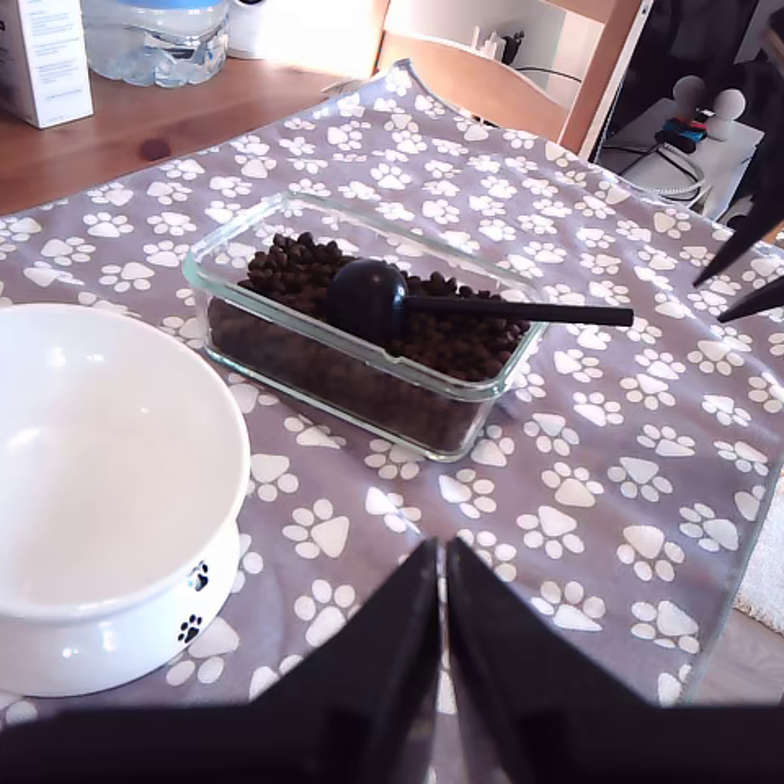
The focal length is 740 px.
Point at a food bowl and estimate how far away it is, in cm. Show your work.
Location: (54, 492)
Edge pixels: (66, 304), (66, 696)
Size in the image = 696 - 304 = 392 px
Real size ≈ 15.1 cm
Distance = focal length × real size / size in the image = 740 × 15.1 / 392 = 28.5 cm
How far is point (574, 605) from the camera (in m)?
0.338
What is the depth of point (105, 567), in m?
0.261
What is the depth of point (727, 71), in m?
2.064
